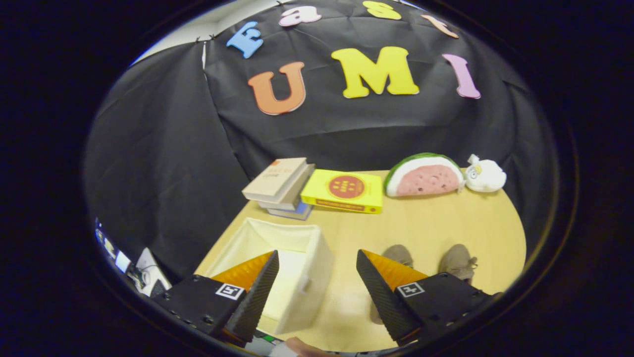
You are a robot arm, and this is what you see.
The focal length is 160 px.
the yellow book longest dimension (m) = 0.272
the cream fabric storage box @ [298, 290] → the watermelon-slice plush @ [428, 174] length (m) = 0.513
the watermelon-slice plush vs the cream fabric storage box farther = watermelon-slice plush
